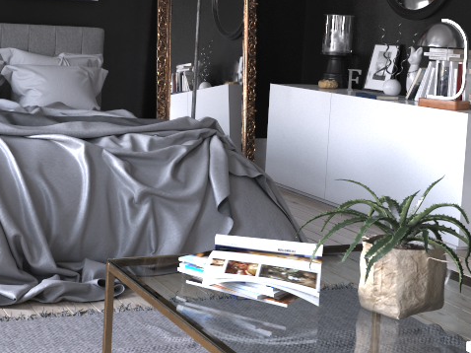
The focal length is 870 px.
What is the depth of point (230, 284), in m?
2.574
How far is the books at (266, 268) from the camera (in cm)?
251.6
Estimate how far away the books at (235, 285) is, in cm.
256.1
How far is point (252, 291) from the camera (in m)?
2.534
